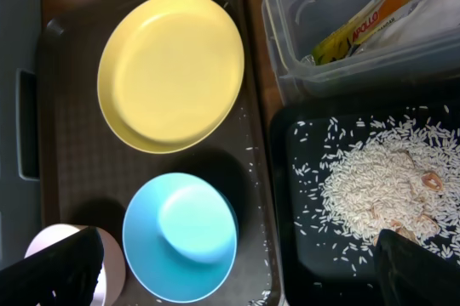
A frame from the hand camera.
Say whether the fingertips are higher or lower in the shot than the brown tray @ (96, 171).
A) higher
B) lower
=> B) lower
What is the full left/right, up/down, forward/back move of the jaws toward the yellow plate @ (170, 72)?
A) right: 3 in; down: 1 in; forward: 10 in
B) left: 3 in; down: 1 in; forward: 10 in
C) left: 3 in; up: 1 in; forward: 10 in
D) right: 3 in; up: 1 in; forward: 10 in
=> C) left: 3 in; up: 1 in; forward: 10 in
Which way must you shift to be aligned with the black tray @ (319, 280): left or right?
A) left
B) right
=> B) right
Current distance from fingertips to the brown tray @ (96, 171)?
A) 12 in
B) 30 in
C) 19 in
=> A) 12 in
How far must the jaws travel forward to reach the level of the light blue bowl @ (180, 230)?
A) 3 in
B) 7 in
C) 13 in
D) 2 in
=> B) 7 in
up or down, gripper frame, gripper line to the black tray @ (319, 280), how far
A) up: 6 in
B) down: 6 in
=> B) down: 6 in
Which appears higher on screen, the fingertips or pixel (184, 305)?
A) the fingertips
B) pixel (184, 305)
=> A) the fingertips
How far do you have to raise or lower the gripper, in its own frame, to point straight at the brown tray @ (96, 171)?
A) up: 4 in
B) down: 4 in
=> B) down: 4 in
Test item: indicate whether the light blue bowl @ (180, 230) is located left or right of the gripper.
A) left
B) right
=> A) left
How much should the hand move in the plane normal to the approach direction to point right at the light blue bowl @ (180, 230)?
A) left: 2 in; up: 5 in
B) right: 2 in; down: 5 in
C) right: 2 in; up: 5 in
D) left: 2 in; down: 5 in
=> D) left: 2 in; down: 5 in
